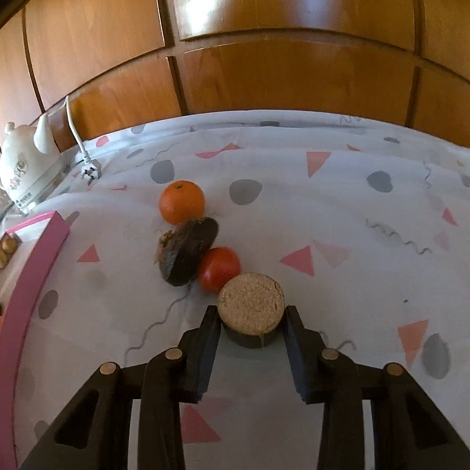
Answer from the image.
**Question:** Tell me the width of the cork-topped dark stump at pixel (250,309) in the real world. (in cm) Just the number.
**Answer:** 3.2

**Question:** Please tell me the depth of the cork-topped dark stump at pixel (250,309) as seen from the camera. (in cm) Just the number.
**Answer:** 10.6

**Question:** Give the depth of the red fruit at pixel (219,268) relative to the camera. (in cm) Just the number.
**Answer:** 12.6

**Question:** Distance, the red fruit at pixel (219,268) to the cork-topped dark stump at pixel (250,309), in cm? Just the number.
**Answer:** 3.3

